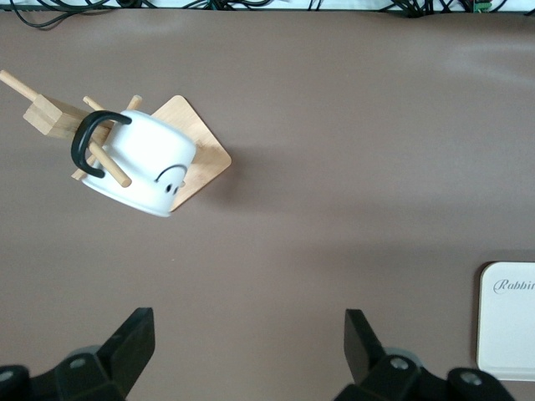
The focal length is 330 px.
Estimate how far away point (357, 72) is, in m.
0.586
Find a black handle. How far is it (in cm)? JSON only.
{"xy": [89, 123], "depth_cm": 28.6}
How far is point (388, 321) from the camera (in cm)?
60.7
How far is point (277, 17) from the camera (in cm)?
58.6
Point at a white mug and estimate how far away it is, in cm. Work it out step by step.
Pixel: (151, 150)
Endpoints: (76, 134), (182, 178)
Span in pixels = sqrt((182 - 76)^2 + (178 - 134)^2) = 115 px
Physical span ≈ 10.5 cm
Depth = focal length * physical span / span in pixels = 330 * 10.5 / 115 = 30.1 cm
